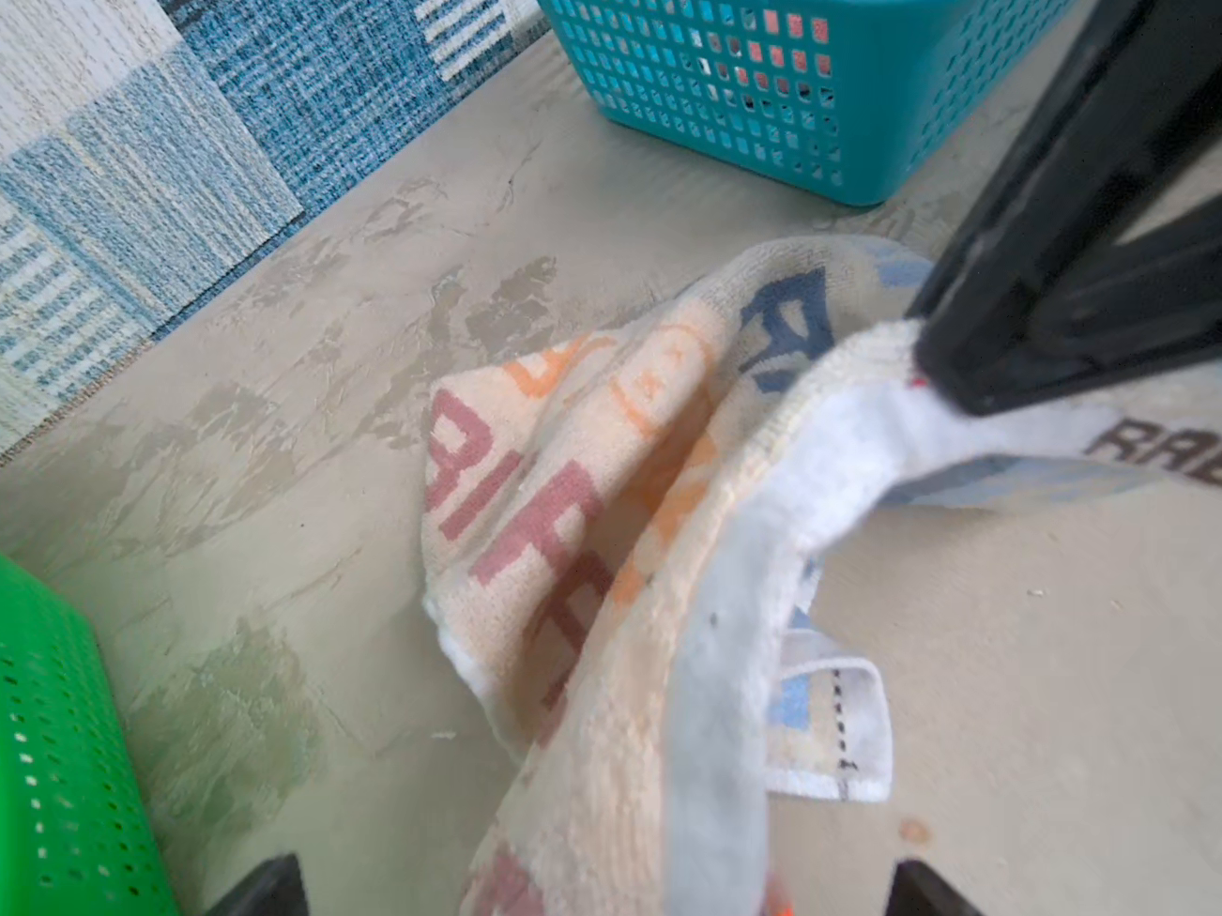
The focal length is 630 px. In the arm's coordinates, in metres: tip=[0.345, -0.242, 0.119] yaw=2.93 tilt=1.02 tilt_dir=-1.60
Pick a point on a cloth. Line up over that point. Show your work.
Cloth: at (570, 572)
Where the gripper would land: (589, 833)
Offset right in the picture ≈ -0.024 m
Offset up in the picture ≈ 0.066 m
Picture right, in the arm's axes = (cos(yaw), sin(yaw)) = (cos(2.93), sin(2.93)) = (-0.978, 0.210)
Picture up, in the arm's axes = (-sin(yaw), cos(yaw)) = (-0.210, -0.978)
Move = offset right × picture right + offset up × picture up = -0.024 × (-0.978, 0.210) + 0.066 × (-0.210, -0.978) = (0.010, -0.070) m
New position = tip + move = (0.345, -0.242) + (0.010, -0.070) = (0.355, -0.312) m
Length of the move = √(0.010² + (-0.070)²) = 0.071 m
Already lined up (within 0.02 m)? 0.071 ≥ 0.02, so no
